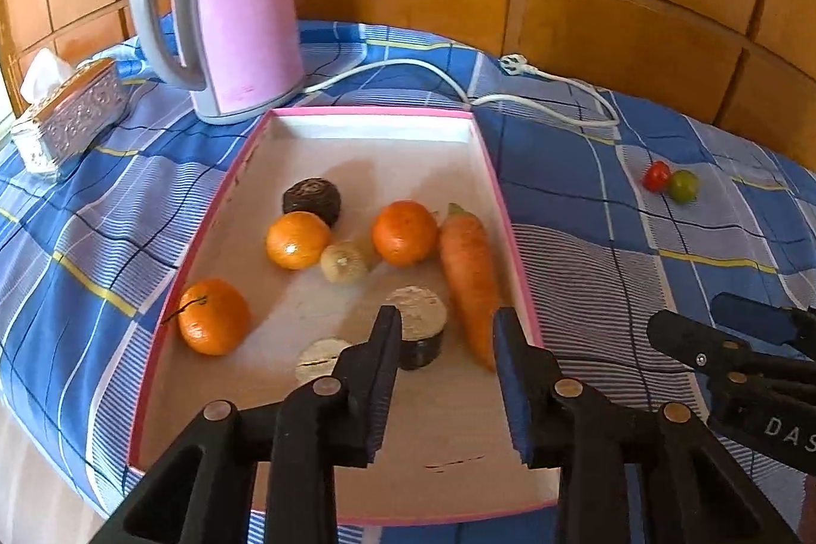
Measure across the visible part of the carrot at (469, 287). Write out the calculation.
Real size ≈ 2.6 cm
Edge pixels: (450, 292), (497, 281)
Size in pixels = √((497 - 450)² + (292 - 281)²) = 48 px
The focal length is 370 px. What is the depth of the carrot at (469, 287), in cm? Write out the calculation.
Depth = focal length · real size / size in pixels = 370 · 2.6 / 48 = 20.0 cm
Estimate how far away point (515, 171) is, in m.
0.317
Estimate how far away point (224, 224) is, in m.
0.214
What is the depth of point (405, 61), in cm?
44.5
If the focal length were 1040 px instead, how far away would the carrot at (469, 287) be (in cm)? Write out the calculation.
Depth = focal length · real size / size in pixels = 1040 · 2.6 / 48 = 56.3 cm
